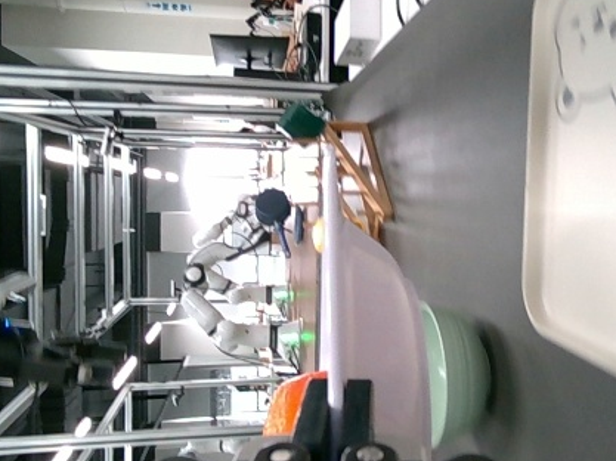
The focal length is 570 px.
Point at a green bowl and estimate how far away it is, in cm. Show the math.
Position in the image: (458, 364)
Edges: (453, 312), (463, 433)
Span in pixels = sqrt((463 - 453)**2 + (433 - 312)**2) = 121 px
True span ~ 10.9 cm
Depth = focal length * true span / span in pixels = 570 * 10.9 / 121 = 51.3 cm
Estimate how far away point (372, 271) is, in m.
0.19
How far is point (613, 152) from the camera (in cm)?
35.0
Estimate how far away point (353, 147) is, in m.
1.19
